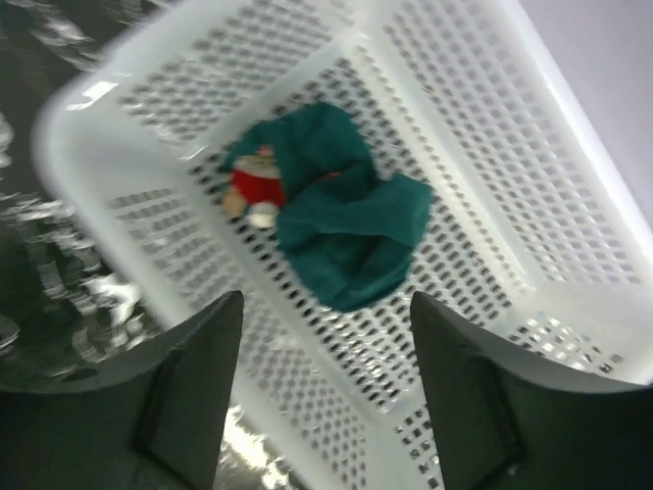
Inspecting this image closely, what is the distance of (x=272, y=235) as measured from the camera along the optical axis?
317mm

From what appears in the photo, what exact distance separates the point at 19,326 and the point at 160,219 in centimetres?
16.7

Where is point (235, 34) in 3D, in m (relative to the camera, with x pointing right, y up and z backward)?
(-0.055, 0.124, -0.228)

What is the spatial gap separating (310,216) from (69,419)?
8.44 inches

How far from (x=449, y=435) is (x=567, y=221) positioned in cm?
24.1

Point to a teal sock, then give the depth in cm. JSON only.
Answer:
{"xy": [347, 231], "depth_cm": 25.3}

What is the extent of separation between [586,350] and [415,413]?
14.3 cm

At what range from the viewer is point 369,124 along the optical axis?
1.050 feet

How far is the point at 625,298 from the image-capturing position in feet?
0.928

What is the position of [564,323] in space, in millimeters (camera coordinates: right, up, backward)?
(191, -60, -323)

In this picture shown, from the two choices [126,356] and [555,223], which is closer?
[126,356]

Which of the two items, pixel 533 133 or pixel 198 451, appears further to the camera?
pixel 533 133

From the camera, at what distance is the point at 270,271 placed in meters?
0.317

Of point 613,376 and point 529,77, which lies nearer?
point 529,77

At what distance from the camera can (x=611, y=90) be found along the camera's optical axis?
13.47 inches

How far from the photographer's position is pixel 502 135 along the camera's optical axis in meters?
0.283

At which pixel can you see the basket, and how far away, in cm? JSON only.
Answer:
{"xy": [480, 133], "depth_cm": 29.9}

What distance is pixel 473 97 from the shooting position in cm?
28.1

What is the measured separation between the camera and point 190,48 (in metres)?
0.216
